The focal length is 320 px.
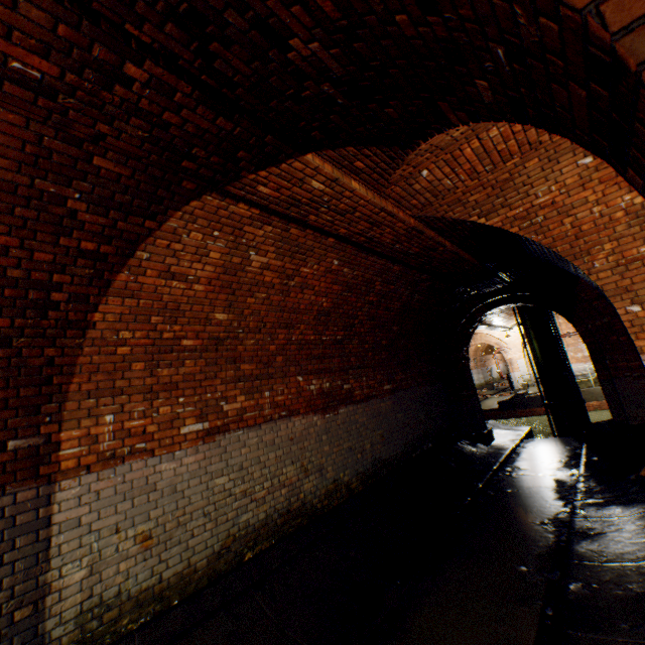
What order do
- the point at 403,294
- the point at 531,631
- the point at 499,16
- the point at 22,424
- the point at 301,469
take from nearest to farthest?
the point at 499,16 → the point at 22,424 → the point at 531,631 → the point at 301,469 → the point at 403,294

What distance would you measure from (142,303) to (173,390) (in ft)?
3.79

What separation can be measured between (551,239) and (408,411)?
17.5ft

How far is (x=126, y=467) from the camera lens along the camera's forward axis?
3535mm

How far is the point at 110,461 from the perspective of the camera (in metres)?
3.44

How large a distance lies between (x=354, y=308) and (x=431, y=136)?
4303 millimetres

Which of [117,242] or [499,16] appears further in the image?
[117,242]

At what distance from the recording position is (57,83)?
197 cm

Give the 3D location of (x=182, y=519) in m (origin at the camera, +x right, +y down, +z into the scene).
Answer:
(-1.65, 2.33, 3.82)

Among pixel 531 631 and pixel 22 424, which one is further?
pixel 531 631

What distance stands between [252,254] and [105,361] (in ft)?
6.90

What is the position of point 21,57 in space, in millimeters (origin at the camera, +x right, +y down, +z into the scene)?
(-1689, -1485, 1811)

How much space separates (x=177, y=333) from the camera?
409 centimetres

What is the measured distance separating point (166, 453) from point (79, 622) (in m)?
1.54

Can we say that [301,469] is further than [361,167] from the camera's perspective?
Yes

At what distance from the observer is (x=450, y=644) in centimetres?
321

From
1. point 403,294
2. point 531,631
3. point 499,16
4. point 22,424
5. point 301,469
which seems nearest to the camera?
point 499,16

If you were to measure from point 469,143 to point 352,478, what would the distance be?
5.69 m

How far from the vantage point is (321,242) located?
4.78 meters

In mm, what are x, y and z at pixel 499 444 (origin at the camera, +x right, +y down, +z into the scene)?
(5429, 3758, 9898)

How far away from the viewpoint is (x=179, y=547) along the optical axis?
12.2ft

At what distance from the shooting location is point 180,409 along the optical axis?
162 inches

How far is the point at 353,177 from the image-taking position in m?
3.55
